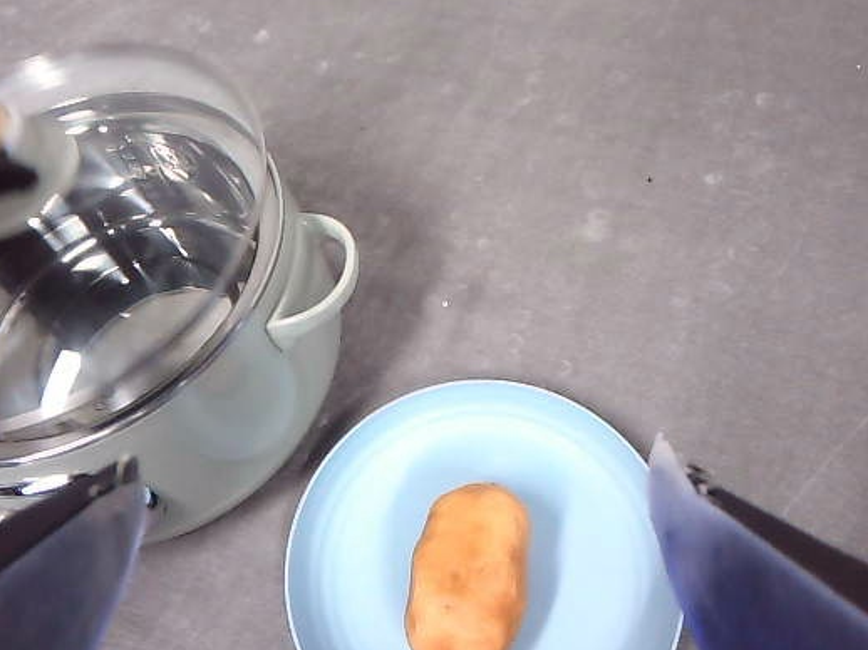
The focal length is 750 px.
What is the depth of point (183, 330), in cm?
34.7
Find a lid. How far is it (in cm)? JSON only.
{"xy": [24, 317], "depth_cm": 46.8}
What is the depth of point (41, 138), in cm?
33.0
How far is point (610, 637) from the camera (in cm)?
37.1
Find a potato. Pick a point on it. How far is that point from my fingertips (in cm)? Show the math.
Where the fingertips would meet: at (399, 476), depth ≈ 13.4 cm
Potato: at (466, 577), depth ≈ 34.7 cm
Ahead = object depth - fingertip depth = 34.7 - 13.4 = 21.3 cm
Right of the fingertips ≈ 3.0 cm
Down from the fingertips ≈ 8.7 cm
Straight-line distance = sqrt(ahead^2 + right^2 + down^2) = sqrt(21.3^2 + 3.0^2 + 8.7^2) = 23.2 cm
